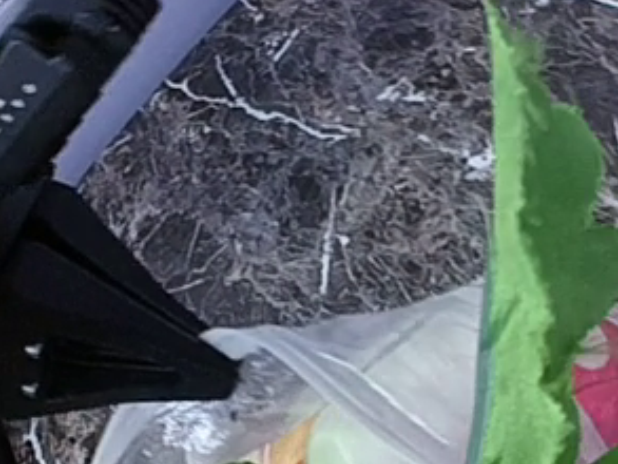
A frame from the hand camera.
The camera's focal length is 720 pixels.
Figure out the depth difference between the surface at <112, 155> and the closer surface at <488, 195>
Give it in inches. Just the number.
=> 11.2
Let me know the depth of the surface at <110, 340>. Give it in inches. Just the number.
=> 7.7
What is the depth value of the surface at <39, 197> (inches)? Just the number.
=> 7.8
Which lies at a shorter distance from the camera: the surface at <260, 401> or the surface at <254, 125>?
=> surface at <260, 401>
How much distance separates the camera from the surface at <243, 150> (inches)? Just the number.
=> 24.6
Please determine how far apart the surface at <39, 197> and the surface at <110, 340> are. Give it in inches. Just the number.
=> 1.8
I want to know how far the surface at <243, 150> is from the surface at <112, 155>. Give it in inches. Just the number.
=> 7.7
